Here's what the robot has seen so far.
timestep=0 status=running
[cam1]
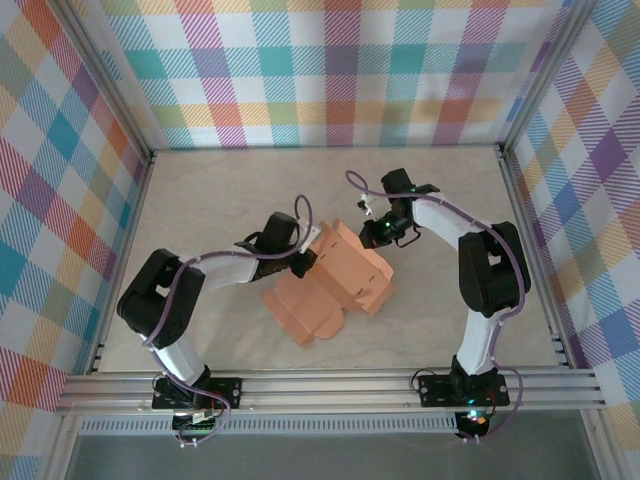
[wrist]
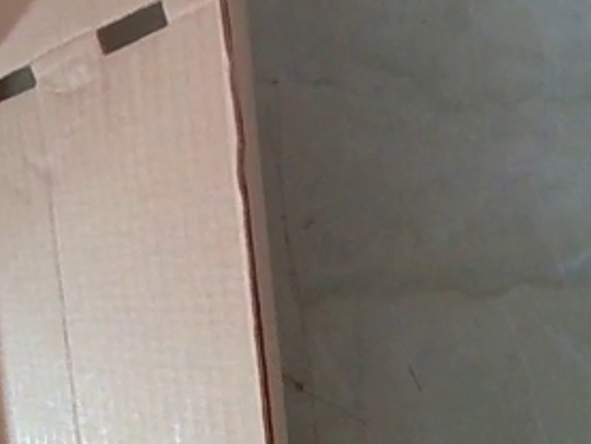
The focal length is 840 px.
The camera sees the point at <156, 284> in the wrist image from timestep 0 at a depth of 14.5 centimetres.
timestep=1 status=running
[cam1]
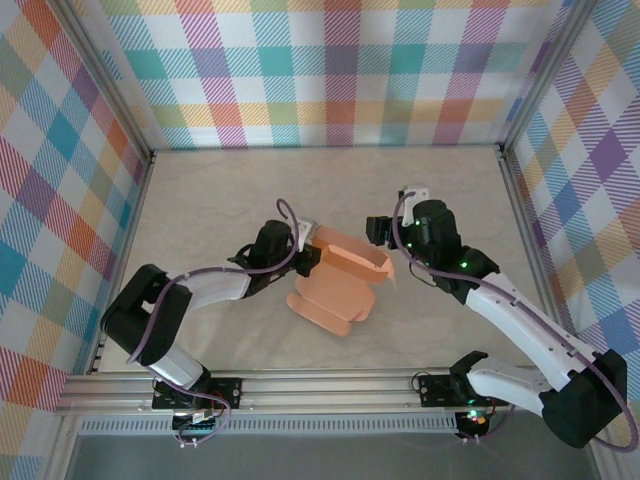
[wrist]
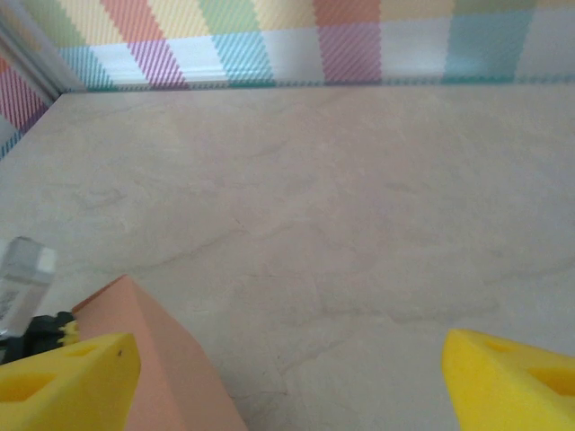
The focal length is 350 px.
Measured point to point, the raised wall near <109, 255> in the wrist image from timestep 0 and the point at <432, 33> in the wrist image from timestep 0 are 6.9 centimetres apart.
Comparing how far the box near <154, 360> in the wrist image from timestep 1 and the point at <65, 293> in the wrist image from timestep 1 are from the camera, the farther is the point at <65, 293> in the wrist image from timestep 1.
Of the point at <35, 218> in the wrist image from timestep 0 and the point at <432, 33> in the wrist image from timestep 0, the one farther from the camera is the point at <35, 218> in the wrist image from timestep 0.
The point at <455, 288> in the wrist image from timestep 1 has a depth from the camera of 32.4 centimetres.
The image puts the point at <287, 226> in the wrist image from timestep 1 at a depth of 40.8 centimetres.
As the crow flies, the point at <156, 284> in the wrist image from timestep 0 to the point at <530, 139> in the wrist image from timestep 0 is 6.8 centimetres.
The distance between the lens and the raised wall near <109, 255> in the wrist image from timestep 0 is 15.2 centimetres.
